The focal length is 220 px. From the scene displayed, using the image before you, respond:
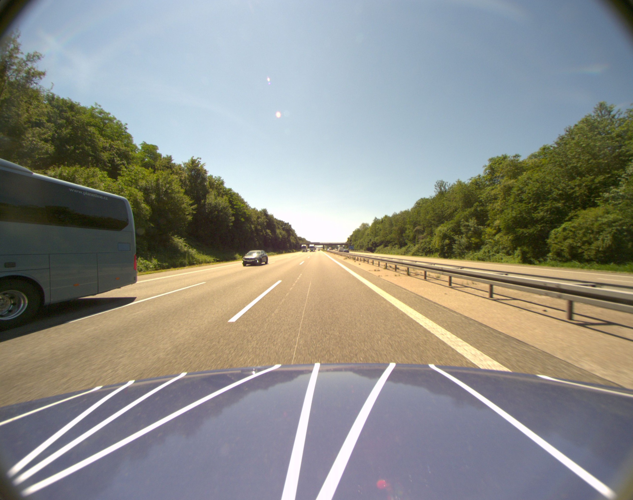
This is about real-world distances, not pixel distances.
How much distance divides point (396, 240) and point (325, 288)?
75950mm

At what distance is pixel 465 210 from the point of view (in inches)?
1747

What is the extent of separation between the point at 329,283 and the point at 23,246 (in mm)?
9109

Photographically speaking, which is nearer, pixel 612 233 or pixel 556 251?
pixel 612 233

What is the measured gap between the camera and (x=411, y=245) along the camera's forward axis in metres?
66.9

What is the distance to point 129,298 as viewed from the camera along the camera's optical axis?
26.6 feet

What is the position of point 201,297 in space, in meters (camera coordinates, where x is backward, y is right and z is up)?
(-7.96, -4.16, -1.61)

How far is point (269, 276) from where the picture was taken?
45.8ft

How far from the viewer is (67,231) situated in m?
5.64

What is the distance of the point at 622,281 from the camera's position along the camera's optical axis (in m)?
12.0

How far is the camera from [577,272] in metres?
17.1

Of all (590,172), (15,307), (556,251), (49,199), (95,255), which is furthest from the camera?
(590,172)

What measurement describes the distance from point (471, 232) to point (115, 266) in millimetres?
47649

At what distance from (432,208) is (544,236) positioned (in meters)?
28.2

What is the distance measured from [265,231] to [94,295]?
69.8 metres

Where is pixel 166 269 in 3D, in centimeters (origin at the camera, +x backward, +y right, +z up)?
(-2133, -1446, -164)

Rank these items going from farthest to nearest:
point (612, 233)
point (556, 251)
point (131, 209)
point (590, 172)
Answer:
point (590, 172)
point (556, 251)
point (612, 233)
point (131, 209)

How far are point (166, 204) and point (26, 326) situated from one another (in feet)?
80.6

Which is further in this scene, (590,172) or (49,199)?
(590,172)

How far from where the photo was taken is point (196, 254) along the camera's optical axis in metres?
29.8

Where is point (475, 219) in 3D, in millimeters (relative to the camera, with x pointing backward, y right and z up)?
(-42536, 30268, 6256)

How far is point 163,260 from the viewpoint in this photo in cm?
2192

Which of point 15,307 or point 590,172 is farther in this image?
point 590,172
